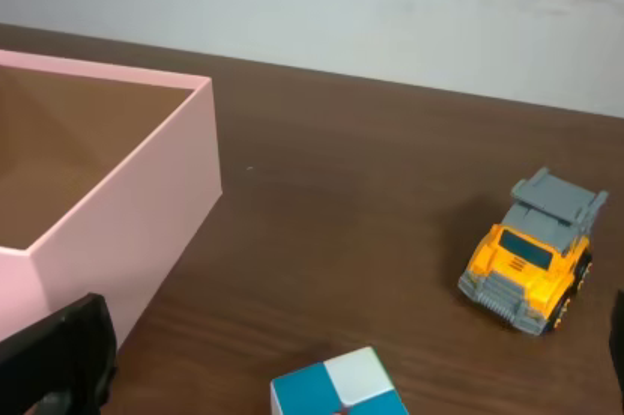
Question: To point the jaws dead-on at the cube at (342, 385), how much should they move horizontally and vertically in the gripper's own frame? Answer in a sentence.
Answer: 0.3cm left and 11.3cm down should do it.

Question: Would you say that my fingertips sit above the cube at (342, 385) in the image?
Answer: Yes.

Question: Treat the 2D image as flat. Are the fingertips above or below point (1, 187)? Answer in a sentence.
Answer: In the 2D image, the fingertips are below point (1, 187).

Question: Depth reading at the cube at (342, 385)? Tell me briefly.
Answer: Roughly 21.1cm.

